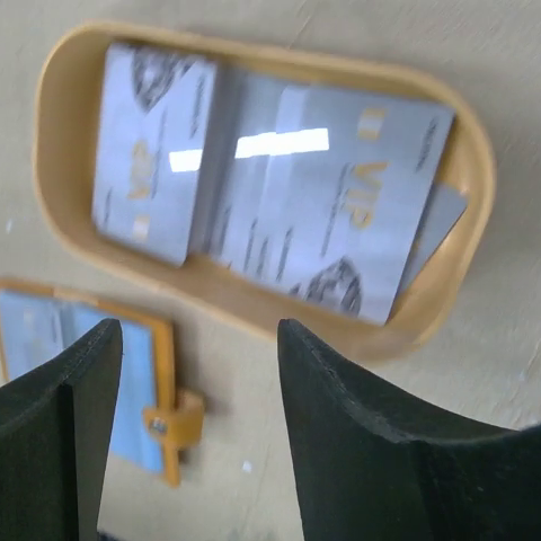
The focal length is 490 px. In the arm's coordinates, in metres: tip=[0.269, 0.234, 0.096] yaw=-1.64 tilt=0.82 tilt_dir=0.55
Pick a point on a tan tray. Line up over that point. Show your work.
Tan tray: at (246, 304)
Where the gripper would land: (293, 276)
Offset right in the image ≈ -0.013 m
Offset up in the image ≈ -0.010 m
Image right, in the arm's axes = (cos(yaw), sin(yaw)) = (cos(-1.64), sin(-1.64)) = (-0.069, -0.998)
Image up, in the arm's axes = (-sin(yaw), cos(yaw)) = (0.998, -0.069)
Move = offset right × image right + offset up × image up = -0.013 × (-0.069, -0.998) + (-0.010) × (0.998, -0.069) = (-0.009, 0.014) m
Target = tip + move = (0.269, 0.234) + (-0.009, 0.014) = (0.260, 0.248) m
Length of the move = √((-0.009)² + 0.014²) = 0.017 m
Already lined up (within 0.02 m)? 0.017 < 0.02, so yes
